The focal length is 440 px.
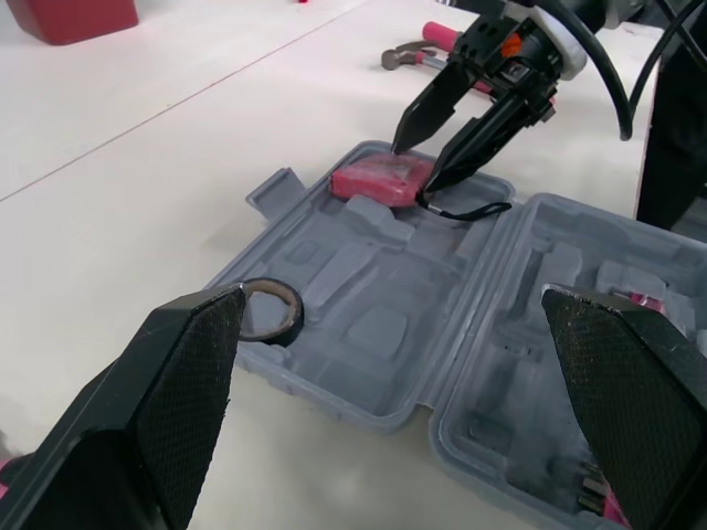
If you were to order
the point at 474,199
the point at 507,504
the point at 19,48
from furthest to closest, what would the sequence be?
the point at 19,48 → the point at 474,199 → the point at 507,504

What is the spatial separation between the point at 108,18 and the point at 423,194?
0.438m

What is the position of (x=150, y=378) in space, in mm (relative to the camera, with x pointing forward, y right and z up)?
(61, -29, -16)

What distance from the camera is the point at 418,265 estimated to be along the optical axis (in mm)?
255

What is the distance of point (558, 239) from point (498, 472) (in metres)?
0.159

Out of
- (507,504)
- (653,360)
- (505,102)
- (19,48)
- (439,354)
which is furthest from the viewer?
(19,48)

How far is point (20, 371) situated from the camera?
20.1 cm

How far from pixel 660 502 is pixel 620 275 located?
210 millimetres

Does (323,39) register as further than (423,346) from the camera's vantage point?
Yes

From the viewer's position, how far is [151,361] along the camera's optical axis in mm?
64

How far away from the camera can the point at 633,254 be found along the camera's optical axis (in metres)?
0.267

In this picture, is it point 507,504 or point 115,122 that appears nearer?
point 507,504

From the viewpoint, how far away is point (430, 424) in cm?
17.6

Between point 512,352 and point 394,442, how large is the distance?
74 millimetres

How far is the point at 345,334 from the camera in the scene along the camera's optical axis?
21.9 centimetres

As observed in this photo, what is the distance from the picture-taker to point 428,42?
0.477 m

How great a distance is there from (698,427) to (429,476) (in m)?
0.137

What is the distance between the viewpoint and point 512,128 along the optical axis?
259 mm

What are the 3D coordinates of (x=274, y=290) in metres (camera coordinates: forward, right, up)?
(0.232, -0.042, -0.015)

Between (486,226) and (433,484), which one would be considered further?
(486,226)

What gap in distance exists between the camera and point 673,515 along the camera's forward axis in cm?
6.2

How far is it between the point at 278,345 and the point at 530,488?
12.5cm

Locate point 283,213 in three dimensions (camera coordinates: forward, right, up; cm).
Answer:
(26.1, -4.2, 2.9)
